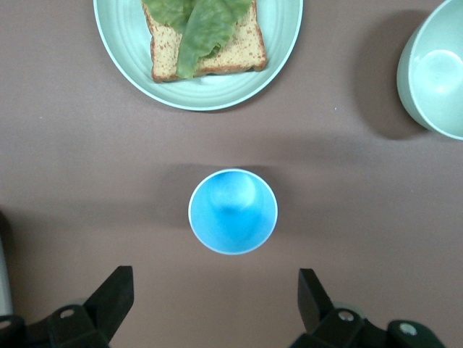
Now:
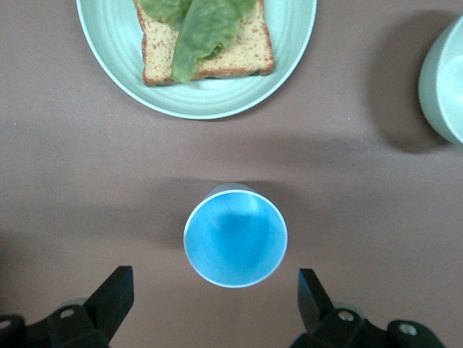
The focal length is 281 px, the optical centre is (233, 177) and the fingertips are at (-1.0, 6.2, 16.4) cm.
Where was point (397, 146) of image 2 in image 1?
[380, 132]
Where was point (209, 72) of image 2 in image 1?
[209, 69]
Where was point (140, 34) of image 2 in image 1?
[149, 37]
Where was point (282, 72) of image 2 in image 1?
[274, 68]
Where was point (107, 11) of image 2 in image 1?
[120, 18]
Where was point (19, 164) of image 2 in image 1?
[44, 153]
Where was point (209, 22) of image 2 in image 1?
[208, 25]
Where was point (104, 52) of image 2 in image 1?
[118, 53]
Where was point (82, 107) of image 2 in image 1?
[99, 102]
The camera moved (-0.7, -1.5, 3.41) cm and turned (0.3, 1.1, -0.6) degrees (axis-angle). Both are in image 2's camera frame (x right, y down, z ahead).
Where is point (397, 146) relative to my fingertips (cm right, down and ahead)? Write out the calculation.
Same point in image 1: (380, 132)
Lens distortion: small
With the camera's turn undone = (380, 132) rotated by (-0.3, -1.1, 0.6) degrees = (374, 135)
Parallax in x = 374 - 397 = -23 px
Pixels from centre = 374 - 233 = 141 px
Depth = (focal length × move right - pixels from centre × move ahead) / parallax = (281 × (-0.7) - 141 × 3.41) / (-23) = (-196.7 - 480.81) / (-23) = -677.51 / (-23) = 29.5 cm
Right of the camera = (x - centre x) × depth / focal length = (397 - 233) × 29.5 / 281 = 17.2 cm
Down from the camera = (y - centre y) × depth / focal length = (146 - 177) × 29.5 / 281 = -3.3 cm
From the fingertips = (right, down, depth) - fingertips = (17.2, -3.3, 29.5) - (-1.0, 6.2, 16.4) = (18.2, -9.5, 13.1) cm
Between the fingers? no
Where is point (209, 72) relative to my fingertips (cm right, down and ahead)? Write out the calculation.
Same point in image 1: (209, 69)
Lens distortion: small
With the camera's turn undone = (209, 69) rotated by (-0.3, -1.1, 0.6) degrees = (205, 70)
Parallax in x = 205 - 209 = -4 px, too small to triangulate
Estimated depth ≈ 24.4 cm
Right of the camera = (x - centre x) × depth / focal length = (209 - 233) × 24.4 / 281 = -2.1 cm
Down from the camera = (y - centre y) × depth / focal length = (72 - 177) × 24.4 / 281 = -9.1 cm
From the fingertips = (right, down, depth) - fingertips = (-2.1, -9.1, 24.4) - (-1.0, 6.2, 16.4) = (-1.1, -15.3, 8.0) cm
Between the fingers? no
